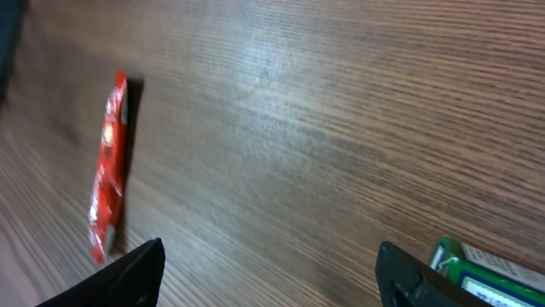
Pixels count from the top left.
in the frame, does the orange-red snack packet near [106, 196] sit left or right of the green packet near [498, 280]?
left

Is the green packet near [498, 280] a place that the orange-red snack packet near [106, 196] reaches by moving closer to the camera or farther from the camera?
closer

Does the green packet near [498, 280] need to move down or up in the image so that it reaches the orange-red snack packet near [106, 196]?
up

